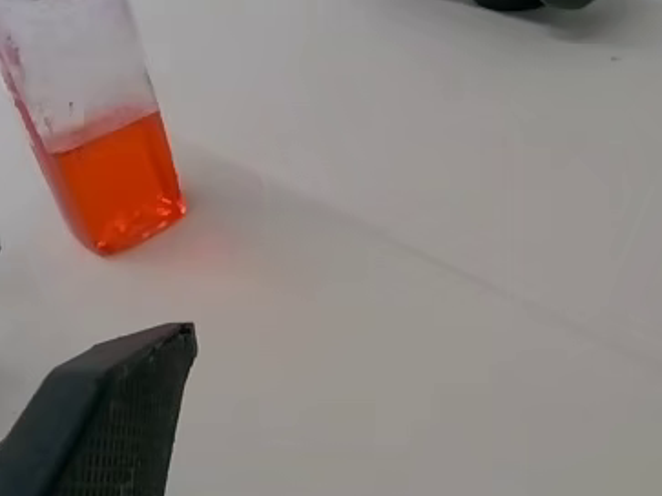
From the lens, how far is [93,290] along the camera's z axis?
34.0cm

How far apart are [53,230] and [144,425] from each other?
1.072 feet

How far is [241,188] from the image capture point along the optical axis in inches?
15.43

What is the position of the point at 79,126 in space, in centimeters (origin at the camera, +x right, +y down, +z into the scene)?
(-11.0, -5.3, 32.2)

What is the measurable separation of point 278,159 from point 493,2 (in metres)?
0.25

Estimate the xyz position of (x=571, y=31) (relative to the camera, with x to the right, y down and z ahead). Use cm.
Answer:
(17.0, -15.3, 50.5)

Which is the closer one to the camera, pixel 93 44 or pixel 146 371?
pixel 146 371

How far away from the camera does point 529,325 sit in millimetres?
286

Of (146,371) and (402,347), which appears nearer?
(146,371)

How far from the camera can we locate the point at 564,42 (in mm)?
493

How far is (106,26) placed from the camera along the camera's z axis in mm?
309

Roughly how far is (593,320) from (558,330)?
0.02 metres

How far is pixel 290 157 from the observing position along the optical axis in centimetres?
40.9

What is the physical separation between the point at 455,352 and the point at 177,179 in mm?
175

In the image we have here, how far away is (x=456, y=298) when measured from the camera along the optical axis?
30.4 cm

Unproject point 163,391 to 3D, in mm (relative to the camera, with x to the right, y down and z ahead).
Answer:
(-21, 18, 90)

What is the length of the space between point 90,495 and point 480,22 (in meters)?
0.52

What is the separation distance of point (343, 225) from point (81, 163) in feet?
0.41

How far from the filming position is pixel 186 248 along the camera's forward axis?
0.36 metres

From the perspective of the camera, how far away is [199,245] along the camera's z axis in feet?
1.17
